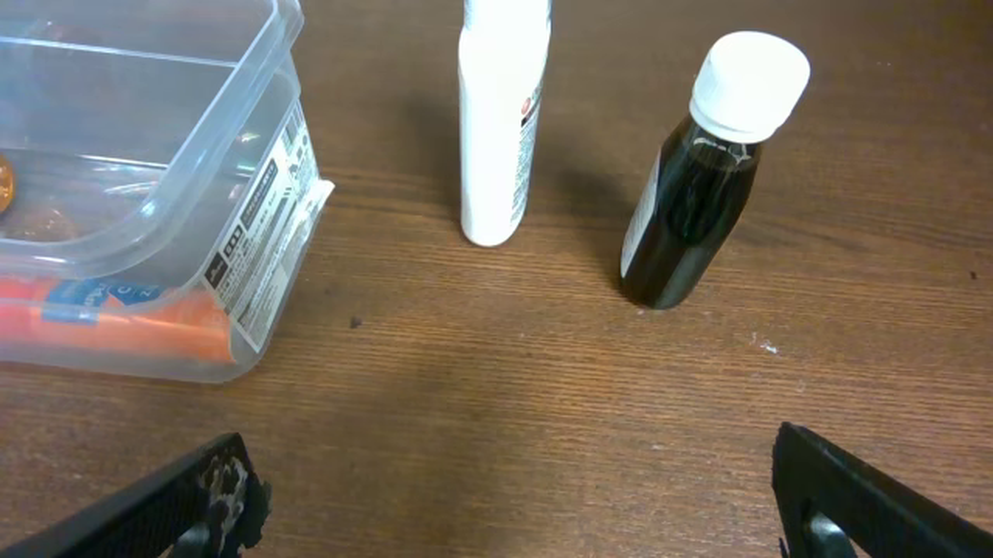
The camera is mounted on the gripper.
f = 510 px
- Report fingertip-to-orange tube at (x=183, y=330) range. Measure in millimetres. A rough figure will do.
- 146mm
- what sideways move puts the gripper in line with the white cap at (x=753, y=76)? Measure in millimetres. A rough figure will do.
- 77mm to the right
- how much distance between gripper fingers and the white bottle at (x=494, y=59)
Measure in millimetres. A rough figure will do.
- 131mm
- What's the remaining forward stroke to the white cap at (x=753, y=76)? Measure in millimetres. A rough figure will do.
- 89mm
- How far above or below the gripper's pointing line is the white cap at (x=753, y=76) in the wrist camera image? Measure in millimetres. A rough figure will do.
- 64mm up
